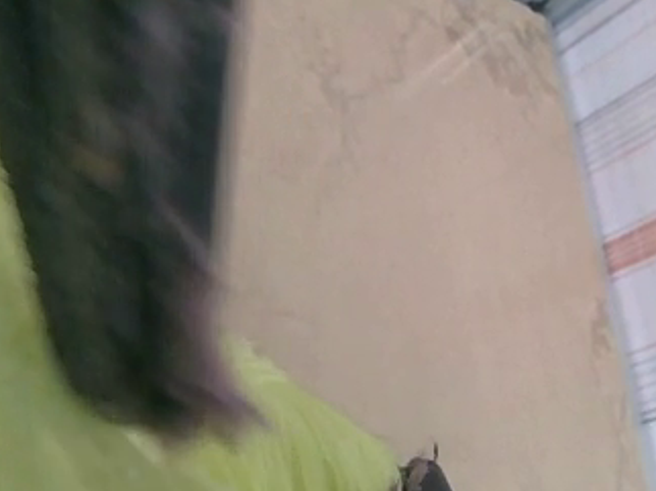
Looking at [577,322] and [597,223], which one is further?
[597,223]

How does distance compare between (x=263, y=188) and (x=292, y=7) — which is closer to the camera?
(x=263, y=188)

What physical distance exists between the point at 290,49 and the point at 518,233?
21.0 centimetres

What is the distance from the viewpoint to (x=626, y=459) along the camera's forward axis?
54.3 centimetres

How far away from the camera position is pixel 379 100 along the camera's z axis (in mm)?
541

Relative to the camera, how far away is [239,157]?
443 mm

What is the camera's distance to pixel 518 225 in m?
0.580

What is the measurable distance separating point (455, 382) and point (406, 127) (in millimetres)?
179

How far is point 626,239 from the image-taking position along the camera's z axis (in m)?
0.658

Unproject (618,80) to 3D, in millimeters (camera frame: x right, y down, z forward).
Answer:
(263, -150, 707)

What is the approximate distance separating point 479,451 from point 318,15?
0.985ft

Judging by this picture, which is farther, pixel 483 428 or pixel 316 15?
pixel 316 15

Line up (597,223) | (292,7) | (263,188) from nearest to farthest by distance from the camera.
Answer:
(263,188) → (292,7) → (597,223)

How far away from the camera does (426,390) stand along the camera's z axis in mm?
455

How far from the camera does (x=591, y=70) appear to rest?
0.739 m

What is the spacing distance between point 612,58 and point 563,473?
1.329 feet

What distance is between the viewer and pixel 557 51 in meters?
0.748

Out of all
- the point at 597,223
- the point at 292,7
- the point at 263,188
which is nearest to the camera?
the point at 263,188

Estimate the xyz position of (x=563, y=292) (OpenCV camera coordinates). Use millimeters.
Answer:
(173, 34, 580)

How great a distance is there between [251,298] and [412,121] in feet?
0.679

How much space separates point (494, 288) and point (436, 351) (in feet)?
0.267

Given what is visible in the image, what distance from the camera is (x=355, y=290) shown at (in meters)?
0.453

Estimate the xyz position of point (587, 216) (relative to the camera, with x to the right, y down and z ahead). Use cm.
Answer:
(21.8, -2.4, 65.8)
